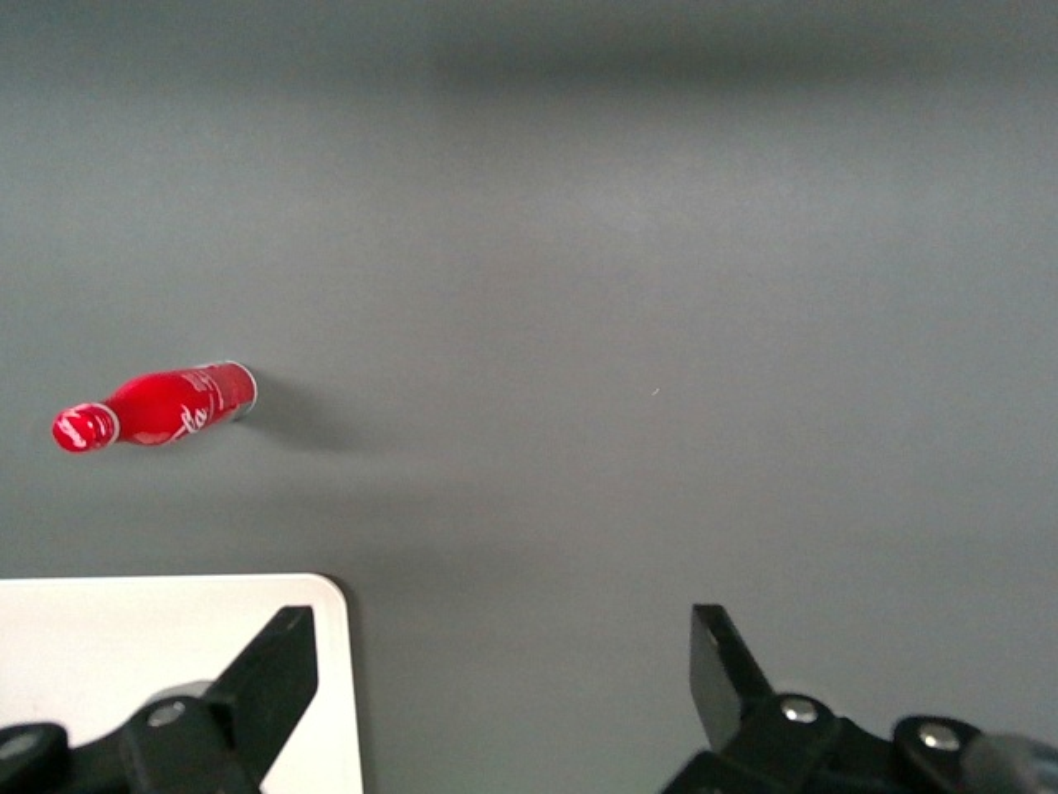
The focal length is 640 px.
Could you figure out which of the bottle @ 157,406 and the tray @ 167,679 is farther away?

the tray

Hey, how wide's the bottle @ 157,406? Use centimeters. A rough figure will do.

about 5 cm

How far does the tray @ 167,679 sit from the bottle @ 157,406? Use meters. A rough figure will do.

about 0.32 m

